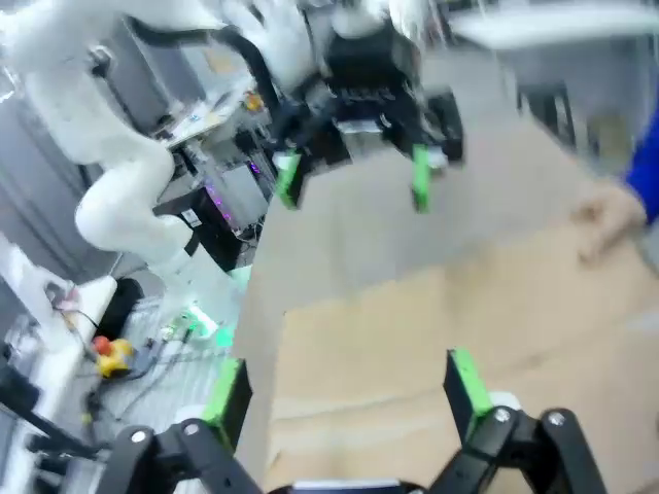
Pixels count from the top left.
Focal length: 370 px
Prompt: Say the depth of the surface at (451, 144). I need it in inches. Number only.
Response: 9.3

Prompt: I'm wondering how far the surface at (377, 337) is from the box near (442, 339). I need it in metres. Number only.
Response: 0.056

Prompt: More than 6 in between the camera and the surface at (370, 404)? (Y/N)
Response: Y

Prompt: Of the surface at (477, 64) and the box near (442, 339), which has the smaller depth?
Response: box near (442, 339)

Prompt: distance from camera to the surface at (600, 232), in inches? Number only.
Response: 11.0

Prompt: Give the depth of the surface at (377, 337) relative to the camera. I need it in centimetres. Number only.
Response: 30.8

